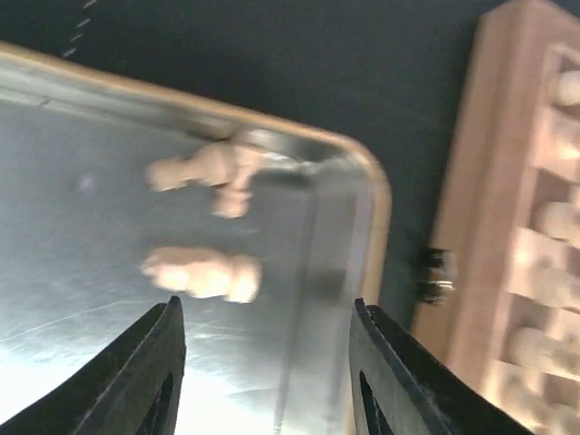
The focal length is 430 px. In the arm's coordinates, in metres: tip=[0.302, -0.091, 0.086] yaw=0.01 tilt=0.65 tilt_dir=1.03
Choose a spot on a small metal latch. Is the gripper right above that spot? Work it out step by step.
Small metal latch: at (435, 284)
Spot straight below the gripper: (206, 286)
Gap right in the picture ≈ 0.108 m
Gap up in the picture ≈ -0.006 m
Picture right, in the arm's axes = (cos(yaw), sin(yaw)) = (cos(0.01), sin(0.01)) = (1.000, 0.010)
Picture up, in the arm's axes = (-sin(yaw), cos(yaw)) = (-0.010, 1.000)
Move = gap right × picture right + gap up × picture up = 0.108 × (1.000, 0.010) + (-0.006) × (-0.010, 1.000) = (0.108, -0.005) m
Goal = tip + move = (0.302, -0.091) + (0.108, -0.005) = (0.410, -0.096) m
Length of the move = √(0.108² + (-0.005)²) = 0.108 m
Lined up (within 0.02 m)? 0.108 ≥ 0.02, so no
